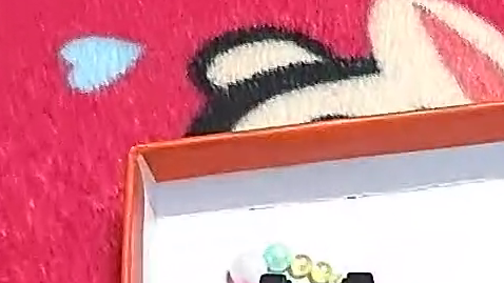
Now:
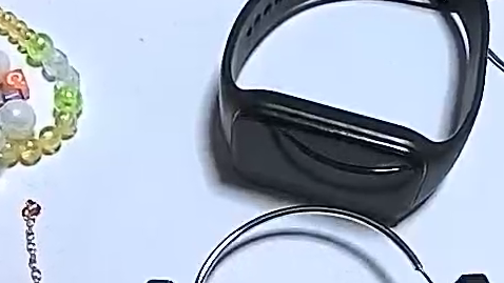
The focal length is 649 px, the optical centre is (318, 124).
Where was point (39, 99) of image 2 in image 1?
out of view
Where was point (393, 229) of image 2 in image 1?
out of view
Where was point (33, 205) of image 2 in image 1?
out of view
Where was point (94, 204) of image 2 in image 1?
out of view
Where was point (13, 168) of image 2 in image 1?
out of view
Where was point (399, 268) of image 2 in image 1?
out of view
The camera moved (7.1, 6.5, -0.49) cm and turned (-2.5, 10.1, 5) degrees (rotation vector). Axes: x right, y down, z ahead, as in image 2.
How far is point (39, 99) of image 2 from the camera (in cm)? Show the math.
In image 1: out of view, so can't triangulate
Depth ≈ 16.0 cm
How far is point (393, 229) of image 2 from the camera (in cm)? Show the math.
In image 1: out of view, so can't triangulate
Depth ≈ 15.0 cm
